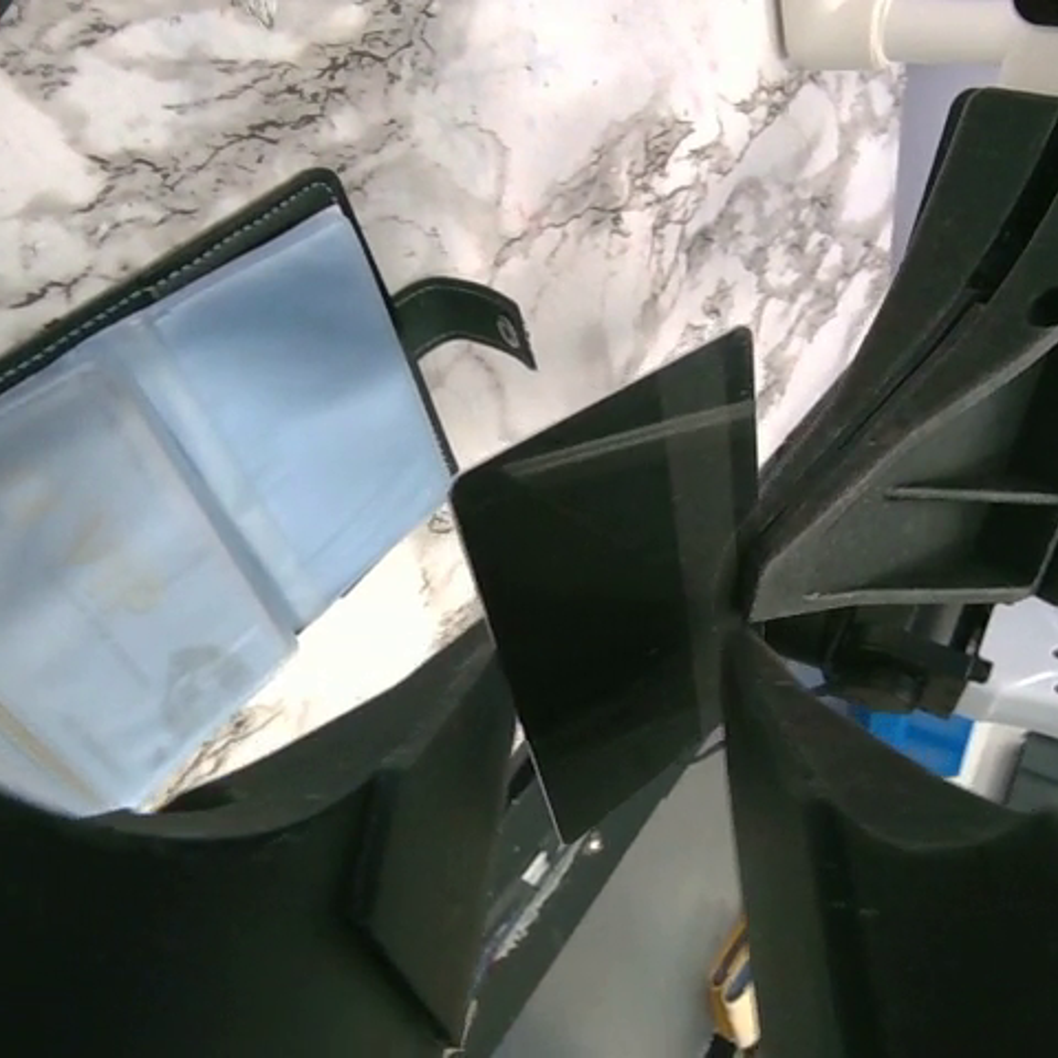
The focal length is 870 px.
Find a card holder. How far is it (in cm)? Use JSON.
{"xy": [181, 472], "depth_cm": 19.6}
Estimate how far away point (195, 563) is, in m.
0.203
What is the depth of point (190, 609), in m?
0.205
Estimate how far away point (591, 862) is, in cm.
45.8
